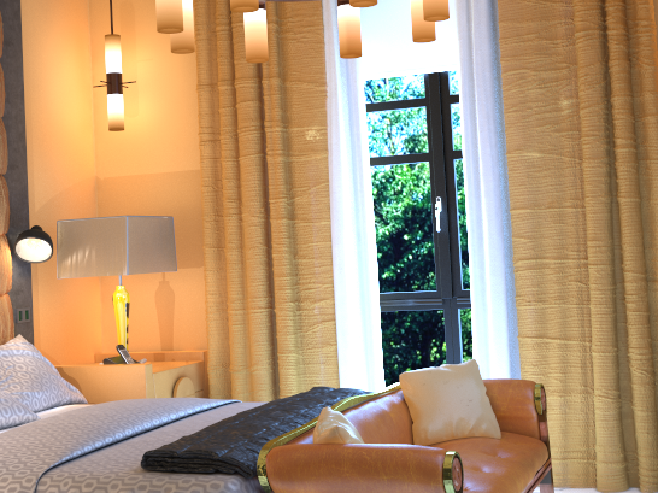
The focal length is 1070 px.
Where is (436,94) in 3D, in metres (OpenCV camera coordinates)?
(0.58, -0.82, 5.72)

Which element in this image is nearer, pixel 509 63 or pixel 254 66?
pixel 509 63

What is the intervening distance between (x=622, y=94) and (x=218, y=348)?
247 centimetres

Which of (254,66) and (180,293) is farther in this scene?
(180,293)

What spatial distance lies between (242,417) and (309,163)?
1.97 meters

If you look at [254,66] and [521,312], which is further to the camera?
[254,66]

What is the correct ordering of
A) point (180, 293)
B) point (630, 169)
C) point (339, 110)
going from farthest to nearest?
point (180, 293) → point (339, 110) → point (630, 169)

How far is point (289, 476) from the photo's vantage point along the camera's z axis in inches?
127

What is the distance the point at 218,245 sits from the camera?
5767 mm

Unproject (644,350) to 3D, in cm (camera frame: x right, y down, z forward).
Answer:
(145, 48, 492)

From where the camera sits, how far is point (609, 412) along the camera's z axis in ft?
16.3

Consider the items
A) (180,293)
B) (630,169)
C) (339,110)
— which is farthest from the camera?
(180,293)

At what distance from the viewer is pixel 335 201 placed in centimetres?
552

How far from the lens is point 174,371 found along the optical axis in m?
5.58

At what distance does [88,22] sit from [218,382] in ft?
7.36

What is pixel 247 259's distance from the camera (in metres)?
5.63

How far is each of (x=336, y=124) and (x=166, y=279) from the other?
1.37 m

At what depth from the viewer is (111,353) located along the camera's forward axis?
20.0 feet

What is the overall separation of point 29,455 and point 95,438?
261 millimetres

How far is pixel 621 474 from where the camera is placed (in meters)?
4.98

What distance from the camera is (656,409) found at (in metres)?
4.95

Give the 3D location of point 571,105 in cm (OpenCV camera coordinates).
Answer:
(117, -68, 510)

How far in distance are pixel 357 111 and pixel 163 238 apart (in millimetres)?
1225
